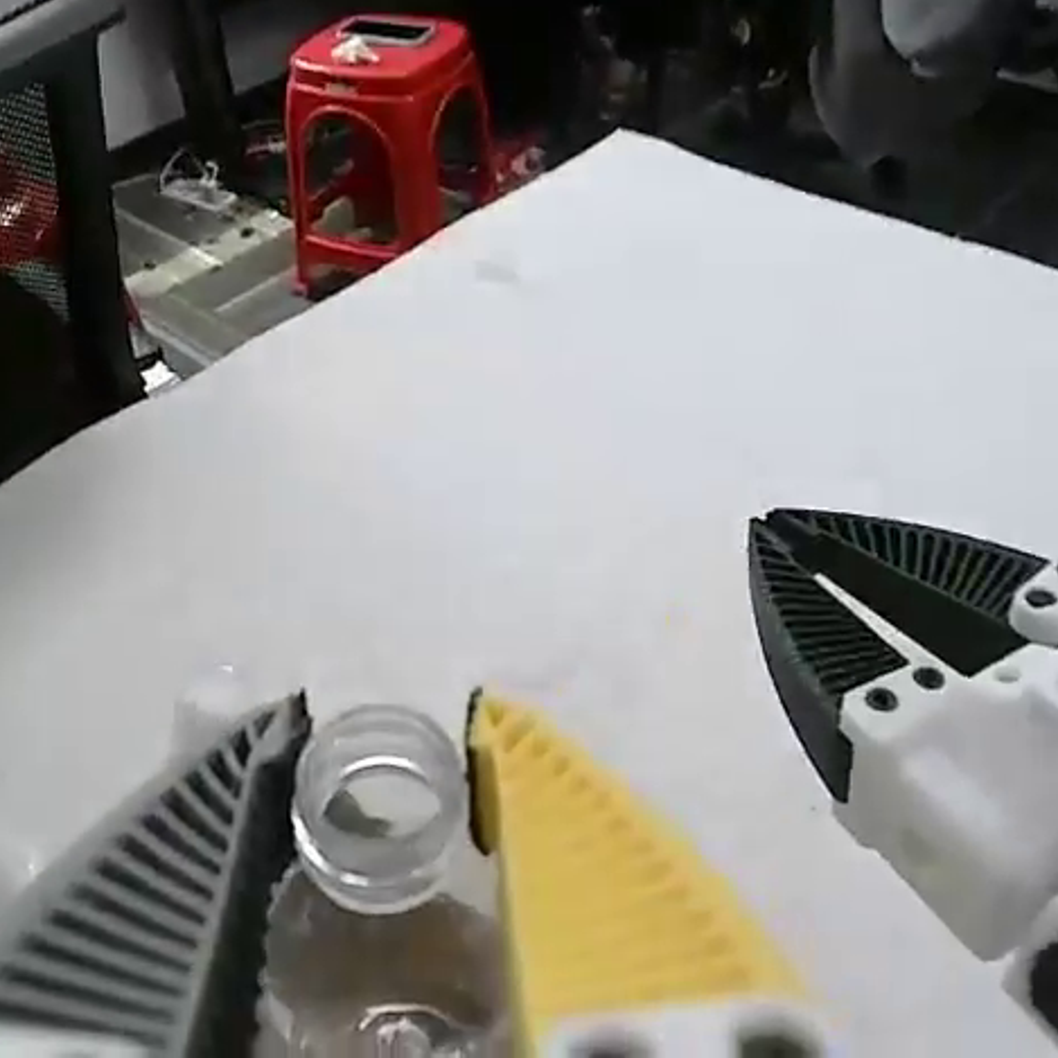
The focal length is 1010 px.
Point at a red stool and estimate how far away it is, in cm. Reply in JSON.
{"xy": [395, 98], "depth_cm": 159.2}
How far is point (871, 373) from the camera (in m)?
0.51
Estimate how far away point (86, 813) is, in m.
0.37
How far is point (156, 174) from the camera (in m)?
2.20
